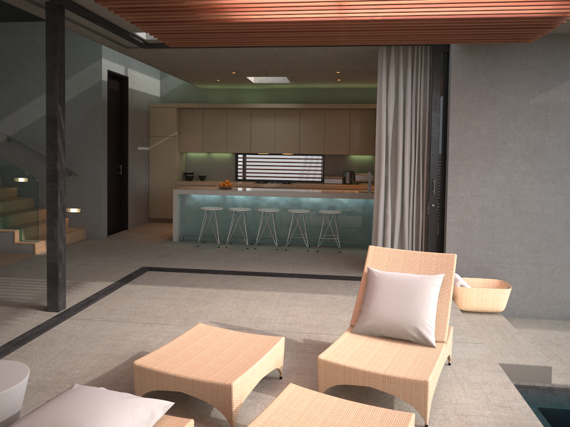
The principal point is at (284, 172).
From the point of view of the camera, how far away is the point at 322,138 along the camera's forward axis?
10.3m

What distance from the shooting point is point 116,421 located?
2.15 metres

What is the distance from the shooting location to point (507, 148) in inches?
223

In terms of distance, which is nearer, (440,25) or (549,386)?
(549,386)

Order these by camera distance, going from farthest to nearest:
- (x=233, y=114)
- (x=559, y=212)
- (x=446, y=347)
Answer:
(x=233, y=114) → (x=559, y=212) → (x=446, y=347)

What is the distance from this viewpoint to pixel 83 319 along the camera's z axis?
15.0 feet

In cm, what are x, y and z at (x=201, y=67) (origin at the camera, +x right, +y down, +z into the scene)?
(-139, -174, 815)

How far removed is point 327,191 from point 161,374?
581 centimetres

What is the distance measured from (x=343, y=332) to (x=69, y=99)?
21.6 feet

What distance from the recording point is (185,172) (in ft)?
35.8

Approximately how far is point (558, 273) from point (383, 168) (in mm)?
2325

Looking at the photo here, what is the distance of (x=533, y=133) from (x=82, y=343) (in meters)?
5.12

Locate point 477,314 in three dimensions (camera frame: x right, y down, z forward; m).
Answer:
(2.11, 1.56, 5.39)

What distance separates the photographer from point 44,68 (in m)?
8.63

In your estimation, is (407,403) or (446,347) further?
(446,347)

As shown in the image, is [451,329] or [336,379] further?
[451,329]

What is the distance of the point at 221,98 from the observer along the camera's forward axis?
36.0 feet

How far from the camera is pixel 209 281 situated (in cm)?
599

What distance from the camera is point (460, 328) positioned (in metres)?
4.50

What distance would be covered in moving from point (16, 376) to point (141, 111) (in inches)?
317

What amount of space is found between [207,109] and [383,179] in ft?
18.0

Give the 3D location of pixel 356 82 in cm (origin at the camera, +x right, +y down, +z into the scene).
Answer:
(139, -175, 955)

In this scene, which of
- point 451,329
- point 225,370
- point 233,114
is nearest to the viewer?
point 225,370
